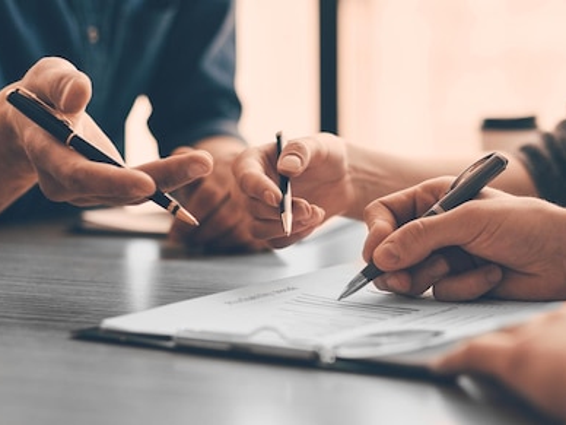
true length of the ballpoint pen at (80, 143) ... 6 inches
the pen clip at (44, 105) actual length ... 2 inches
